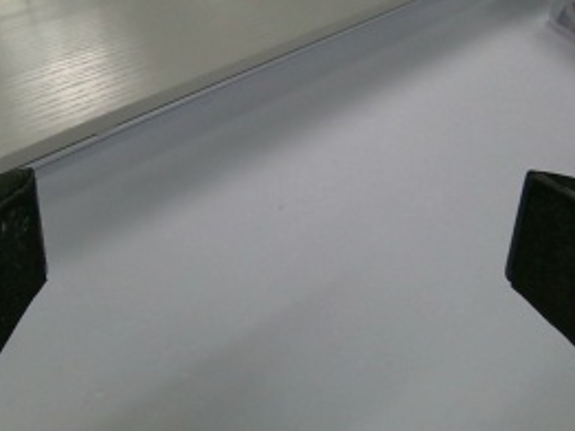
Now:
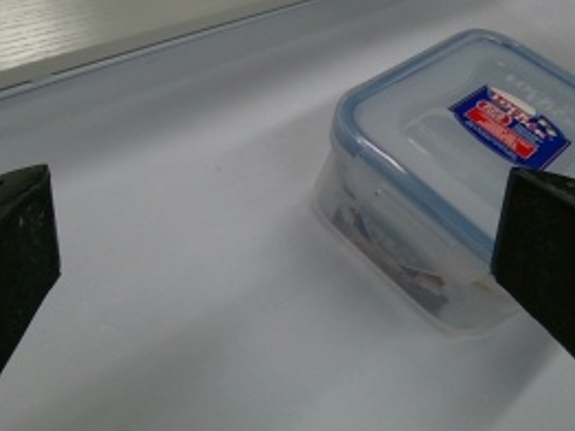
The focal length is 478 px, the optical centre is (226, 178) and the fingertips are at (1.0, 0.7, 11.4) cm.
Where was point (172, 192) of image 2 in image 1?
[237, 232]
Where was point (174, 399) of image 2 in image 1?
out of view
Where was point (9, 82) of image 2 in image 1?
[77, 137]
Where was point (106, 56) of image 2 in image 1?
[165, 102]
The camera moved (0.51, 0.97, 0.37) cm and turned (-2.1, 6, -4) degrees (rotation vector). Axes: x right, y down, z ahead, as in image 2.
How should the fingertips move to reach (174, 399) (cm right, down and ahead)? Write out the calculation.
In image 1: out of view, so can't triangulate
Depth ≈ 14.7 cm
Right of the camera = (x − centre x) × depth ÷ focal length = (174 − 226) × 14.7 ÷ 478 = -1.6 cm
Down from the camera = (y − centre y) × depth ÷ focal length = (399 − 178) × 14.7 ÷ 478 = 6.8 cm
From the fingertips = (right, down, depth) − fingertips = (-1.6, 6.8, 14.7) − (1.0, 0.7, 11.4) = (-2.6, 6.1, 3.3) cm
If I closed now, would that point be between the fingertips? no
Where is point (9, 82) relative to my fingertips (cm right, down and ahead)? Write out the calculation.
In image 1: (77, 137)
Lens distortion: small
Corrected for the turn = (77, 137) rotated by (2.1, -6, 4) degrees = (23, 105)
Disparity in y = 105 − 82 = 23 px
Pixels from centre = 105 − 178 = -73 px
Depth = (focal length × move down − pixels from centre × move ahead) ÷ disparity = (478 × 0.97 − (-73) × 0.37) ÷ 23 = (463.66 − (-27.01)) ÷ 23 = 490.67 ÷ 23 = 21.3 cm
Right of the camera = (x − centre x) × depth ÷ focal length = (9 − 226) × 21.3 ÷ 478 = -9.7 cm
Down from the camera = (y − centre y) × depth ÷ focal length = (82 − 178) × 21.3 ÷ 478 = -4.3 cm
From the fingertips = (right, down, depth) − fingertips = (-9.7, -4.3, 21.3) − (1.0, 0.7, 11.4) = (-10.7, -5.0, 9.9) cm
If I closed now, would that point be between the fingertips? no
